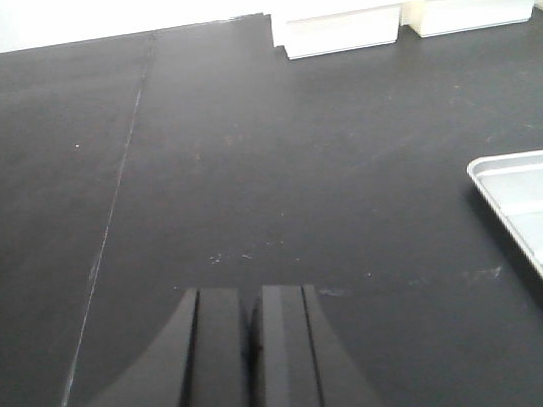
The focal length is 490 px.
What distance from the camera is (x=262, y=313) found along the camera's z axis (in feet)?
0.329

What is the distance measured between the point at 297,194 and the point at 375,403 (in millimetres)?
300

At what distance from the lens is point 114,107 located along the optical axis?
1.765 feet

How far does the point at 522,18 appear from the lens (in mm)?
589

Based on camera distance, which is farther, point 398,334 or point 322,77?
point 322,77

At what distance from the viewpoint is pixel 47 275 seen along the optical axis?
13.09 inches

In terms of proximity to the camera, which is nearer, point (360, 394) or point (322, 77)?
point (360, 394)

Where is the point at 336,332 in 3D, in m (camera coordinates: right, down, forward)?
(0.035, 0.070, 0.273)

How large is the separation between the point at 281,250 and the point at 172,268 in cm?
7.3

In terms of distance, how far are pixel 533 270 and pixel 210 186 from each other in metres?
0.229

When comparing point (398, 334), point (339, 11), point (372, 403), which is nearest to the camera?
point (372, 403)

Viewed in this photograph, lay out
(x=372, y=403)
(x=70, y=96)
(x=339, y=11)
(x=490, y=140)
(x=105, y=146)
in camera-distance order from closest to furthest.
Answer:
1. (x=372, y=403)
2. (x=490, y=140)
3. (x=105, y=146)
4. (x=339, y=11)
5. (x=70, y=96)

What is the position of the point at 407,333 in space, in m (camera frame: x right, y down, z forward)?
(0.072, 0.069, 0.267)

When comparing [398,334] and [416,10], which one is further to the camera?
[416,10]

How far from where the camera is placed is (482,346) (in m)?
0.257

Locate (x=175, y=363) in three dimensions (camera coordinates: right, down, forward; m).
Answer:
(-0.016, 0.027, 0.083)

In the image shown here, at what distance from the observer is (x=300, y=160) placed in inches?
16.17

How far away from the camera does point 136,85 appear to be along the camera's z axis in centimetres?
58.1

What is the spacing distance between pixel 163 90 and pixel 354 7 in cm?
22.9

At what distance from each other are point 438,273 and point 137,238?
0.666ft

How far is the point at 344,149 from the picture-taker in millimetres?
417

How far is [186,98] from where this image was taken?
0.536m

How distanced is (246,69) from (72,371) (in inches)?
16.04
